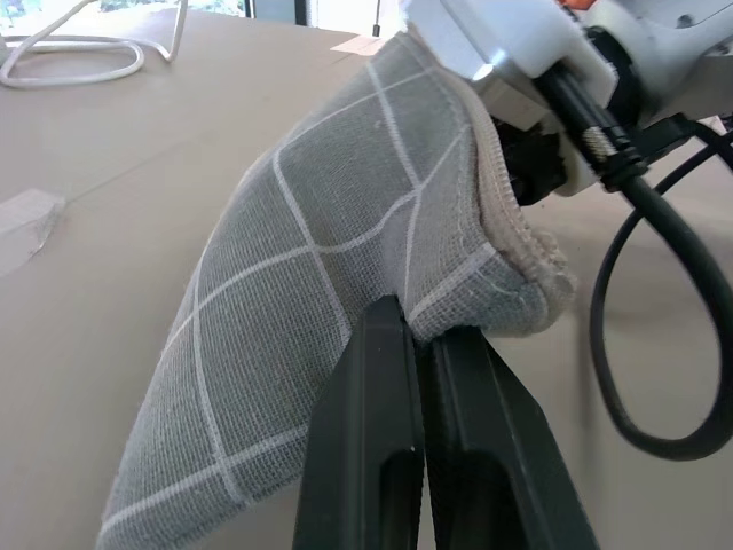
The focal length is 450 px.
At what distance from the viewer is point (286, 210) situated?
119 millimetres

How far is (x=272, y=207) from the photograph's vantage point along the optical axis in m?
0.120

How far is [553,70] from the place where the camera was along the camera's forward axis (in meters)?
0.107

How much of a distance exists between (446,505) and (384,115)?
9.6 centimetres

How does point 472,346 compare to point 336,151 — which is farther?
point 336,151

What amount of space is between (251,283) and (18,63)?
500 mm

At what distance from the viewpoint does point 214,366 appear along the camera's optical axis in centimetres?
9.4

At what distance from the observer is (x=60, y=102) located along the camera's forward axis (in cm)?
36.8

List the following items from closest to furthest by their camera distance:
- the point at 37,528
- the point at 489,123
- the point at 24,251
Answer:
the point at 489,123 < the point at 37,528 < the point at 24,251

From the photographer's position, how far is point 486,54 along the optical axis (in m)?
0.115

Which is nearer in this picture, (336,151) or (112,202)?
(336,151)

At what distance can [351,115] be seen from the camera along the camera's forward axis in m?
0.128

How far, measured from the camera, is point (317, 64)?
0.483m

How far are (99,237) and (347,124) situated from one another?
0.528 ft

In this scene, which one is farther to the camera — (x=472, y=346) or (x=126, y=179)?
(x=126, y=179)

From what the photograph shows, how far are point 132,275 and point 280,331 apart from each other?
13.5 centimetres

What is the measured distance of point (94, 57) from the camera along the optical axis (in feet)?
1.518

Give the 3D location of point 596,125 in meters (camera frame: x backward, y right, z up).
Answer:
(-0.104, 0.054, 0.035)

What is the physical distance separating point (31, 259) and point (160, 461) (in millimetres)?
176

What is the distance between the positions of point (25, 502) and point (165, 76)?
1.366ft

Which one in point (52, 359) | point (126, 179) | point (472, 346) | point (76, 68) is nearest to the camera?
point (472, 346)

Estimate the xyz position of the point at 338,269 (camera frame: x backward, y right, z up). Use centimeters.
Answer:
(-10.7, -0.7, 0.2)

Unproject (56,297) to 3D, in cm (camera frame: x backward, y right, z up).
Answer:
(-18.8, -13.1, -0.9)
